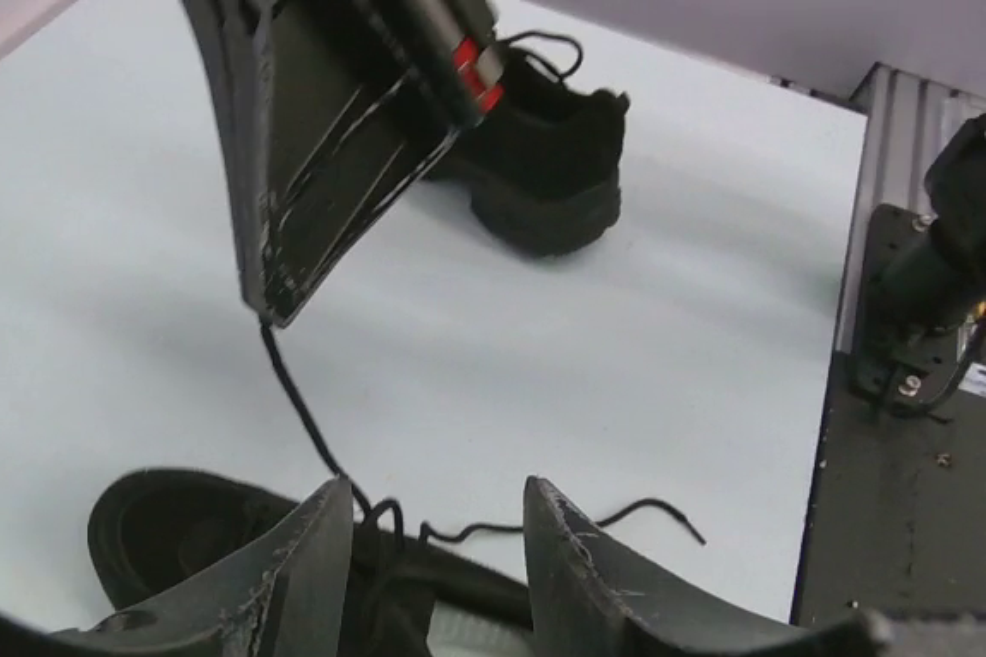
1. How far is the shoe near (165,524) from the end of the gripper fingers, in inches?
About 8.3in
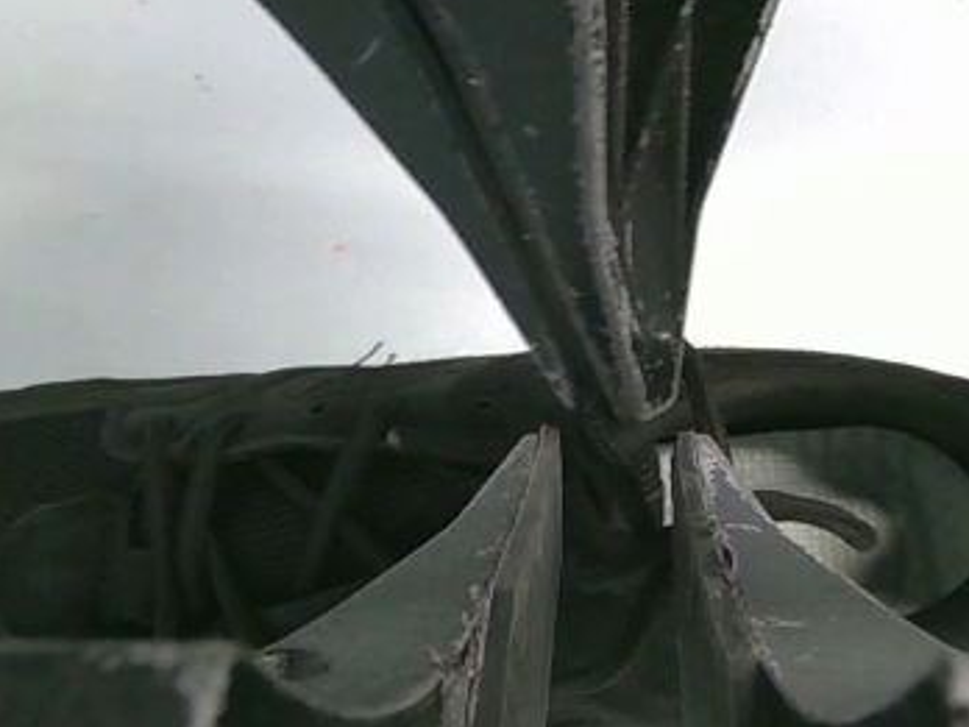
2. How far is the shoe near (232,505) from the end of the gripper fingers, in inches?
About 3.2in
